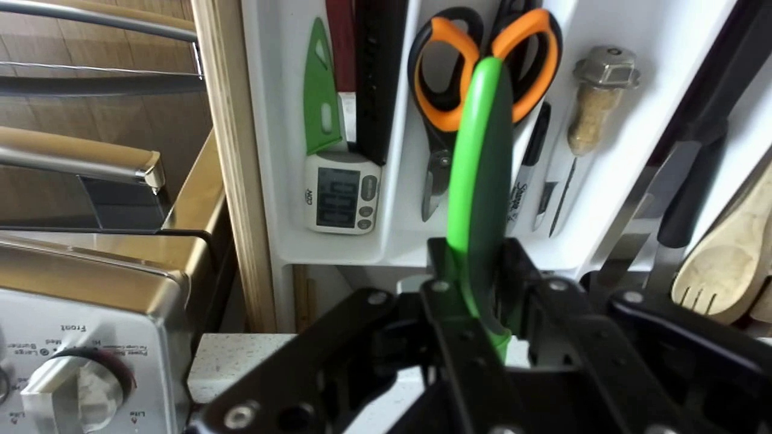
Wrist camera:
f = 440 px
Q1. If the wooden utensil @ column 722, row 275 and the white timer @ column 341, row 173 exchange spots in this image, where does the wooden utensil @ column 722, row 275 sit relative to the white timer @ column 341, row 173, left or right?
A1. Left.

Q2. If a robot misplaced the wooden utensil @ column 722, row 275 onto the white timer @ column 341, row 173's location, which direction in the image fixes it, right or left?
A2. Right.

